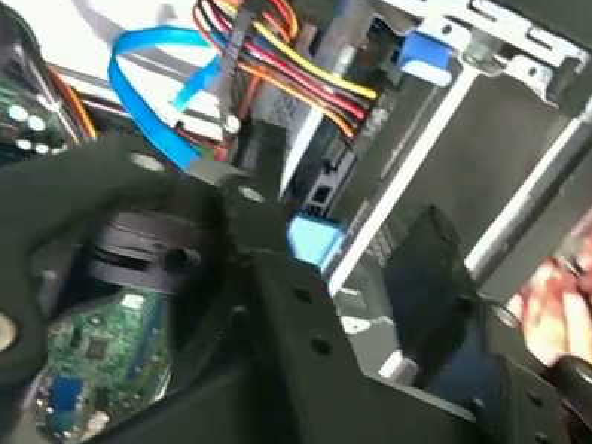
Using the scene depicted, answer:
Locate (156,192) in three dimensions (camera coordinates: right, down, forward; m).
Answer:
(-0.024, -0.005, 0.103)

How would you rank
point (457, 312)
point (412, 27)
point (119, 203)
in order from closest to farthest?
point (119, 203) → point (457, 312) → point (412, 27)

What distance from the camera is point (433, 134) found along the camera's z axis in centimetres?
20.4

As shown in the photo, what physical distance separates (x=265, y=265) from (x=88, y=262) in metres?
0.032

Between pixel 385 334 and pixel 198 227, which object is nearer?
pixel 198 227

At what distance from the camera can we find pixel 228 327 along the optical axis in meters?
0.096

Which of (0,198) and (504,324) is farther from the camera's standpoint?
(504,324)

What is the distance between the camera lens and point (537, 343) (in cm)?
49.1

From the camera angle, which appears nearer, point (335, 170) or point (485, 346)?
point (485, 346)

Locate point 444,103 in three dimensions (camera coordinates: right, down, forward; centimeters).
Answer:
(5.0, -4.0, 19.8)

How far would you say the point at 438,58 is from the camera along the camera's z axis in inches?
7.26

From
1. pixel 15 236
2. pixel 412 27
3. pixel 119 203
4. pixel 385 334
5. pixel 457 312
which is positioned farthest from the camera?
pixel 385 334

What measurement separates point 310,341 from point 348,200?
14.1 centimetres

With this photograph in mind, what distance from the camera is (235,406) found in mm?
74

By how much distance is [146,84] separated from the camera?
0.338 m

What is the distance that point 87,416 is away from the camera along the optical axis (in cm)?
44.7

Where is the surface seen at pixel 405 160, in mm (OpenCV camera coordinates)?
(39, -22, 209)

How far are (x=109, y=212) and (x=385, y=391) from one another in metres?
0.052

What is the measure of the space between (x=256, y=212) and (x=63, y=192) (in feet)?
0.119

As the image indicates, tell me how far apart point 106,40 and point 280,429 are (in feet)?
0.965

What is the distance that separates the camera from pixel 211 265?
0.362ft

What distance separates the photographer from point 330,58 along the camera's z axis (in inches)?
7.71

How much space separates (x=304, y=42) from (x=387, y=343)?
0.135 meters
